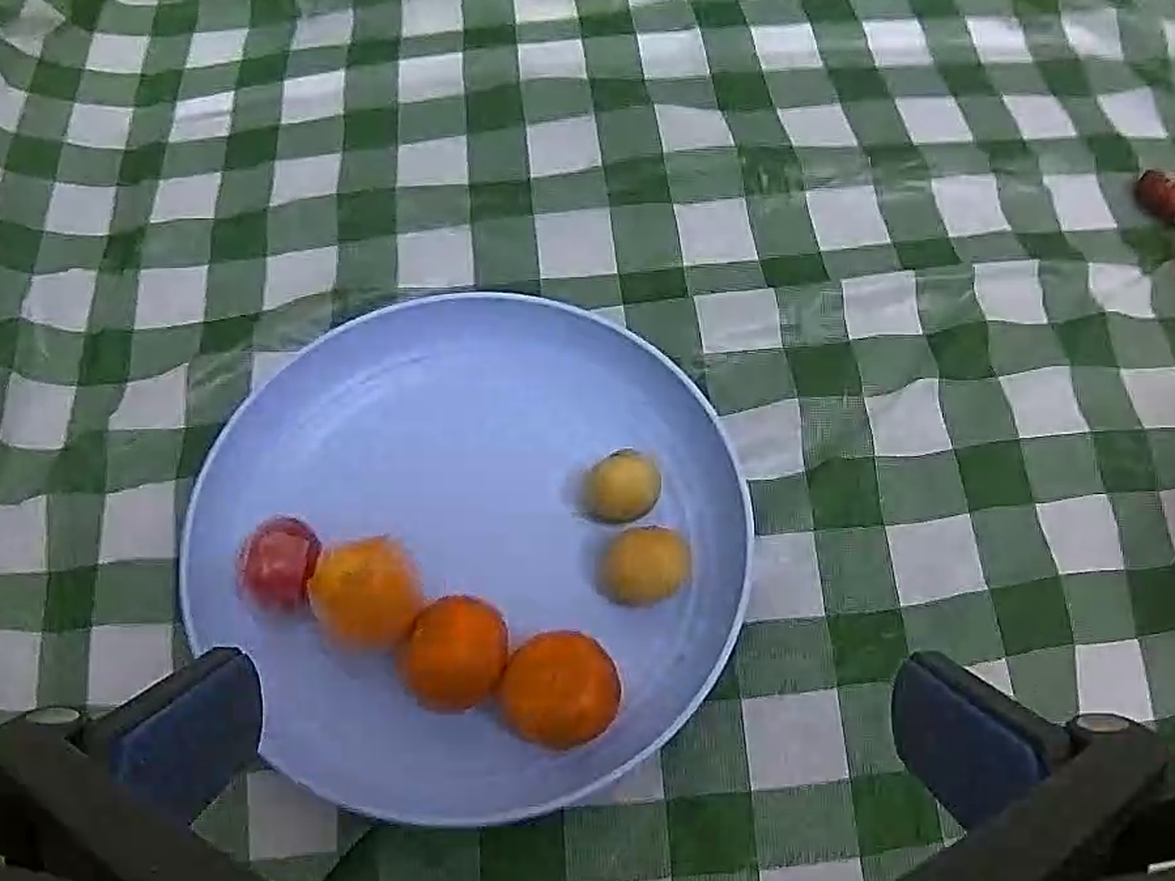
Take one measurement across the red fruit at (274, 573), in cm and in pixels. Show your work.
Physical size ≈ 3.4 cm
Endpoints: (265, 610), (290, 518)
Size in pixels = √((290 - 265)² + (610 - 518)²) = 95 px
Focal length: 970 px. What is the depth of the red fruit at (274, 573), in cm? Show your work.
Depth = focal length · physical size / size in pixels = 970 · 3.4 / 95 = 34.7 cm
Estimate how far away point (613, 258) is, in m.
0.42
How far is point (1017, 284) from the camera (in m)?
0.40
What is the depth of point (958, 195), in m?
0.42
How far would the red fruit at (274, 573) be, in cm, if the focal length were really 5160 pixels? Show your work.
Depth = focal length · physical size / size in pixels = 5160 · 3.4 / 95 = 184.7 cm
